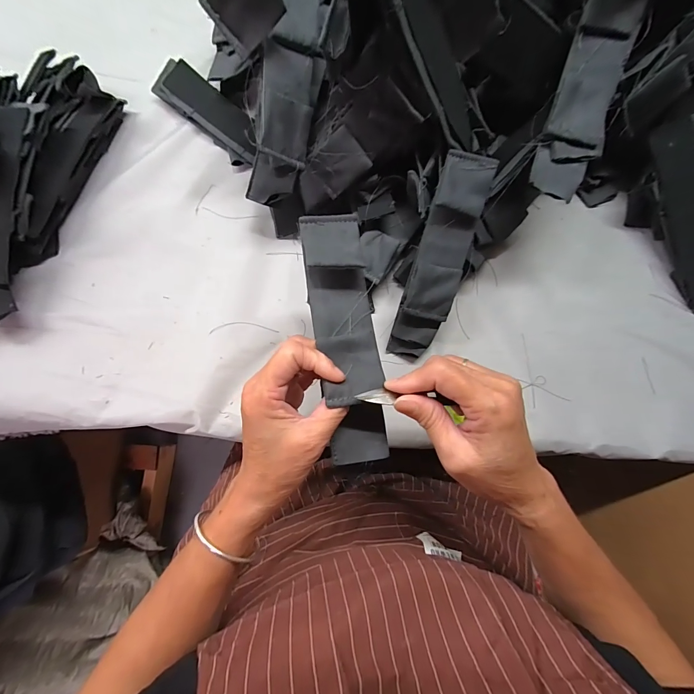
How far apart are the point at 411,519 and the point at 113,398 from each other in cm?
34.0

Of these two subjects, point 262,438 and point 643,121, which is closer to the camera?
point 262,438

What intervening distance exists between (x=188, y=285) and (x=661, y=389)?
52.8cm

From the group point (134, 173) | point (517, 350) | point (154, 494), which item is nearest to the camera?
point (517, 350)

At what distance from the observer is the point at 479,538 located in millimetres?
366

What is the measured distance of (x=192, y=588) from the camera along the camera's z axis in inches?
9.01

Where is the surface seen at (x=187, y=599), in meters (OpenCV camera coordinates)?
(-0.110, 0.175, 0.231)

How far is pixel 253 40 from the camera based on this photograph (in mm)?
277

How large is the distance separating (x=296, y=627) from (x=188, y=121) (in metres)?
0.520

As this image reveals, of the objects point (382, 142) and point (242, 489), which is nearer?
point (242, 489)

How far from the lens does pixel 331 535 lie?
0.324 metres

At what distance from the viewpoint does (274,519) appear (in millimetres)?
358

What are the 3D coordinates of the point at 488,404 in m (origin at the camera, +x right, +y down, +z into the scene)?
(0.085, 0.034, 0.200)

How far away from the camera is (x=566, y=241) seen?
382 mm

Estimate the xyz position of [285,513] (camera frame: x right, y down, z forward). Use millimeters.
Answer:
(-67, 181, 362)

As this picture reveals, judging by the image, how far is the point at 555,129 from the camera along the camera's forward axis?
29.1 cm

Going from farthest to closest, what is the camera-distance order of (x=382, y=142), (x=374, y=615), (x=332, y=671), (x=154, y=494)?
(x=154, y=494)
(x=382, y=142)
(x=374, y=615)
(x=332, y=671)

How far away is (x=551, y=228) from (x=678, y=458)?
27.1cm

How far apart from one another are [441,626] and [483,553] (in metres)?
0.176

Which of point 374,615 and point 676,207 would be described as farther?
point 676,207

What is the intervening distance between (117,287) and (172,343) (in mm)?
93

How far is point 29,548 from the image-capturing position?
0.612m

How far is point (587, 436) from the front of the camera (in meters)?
0.340
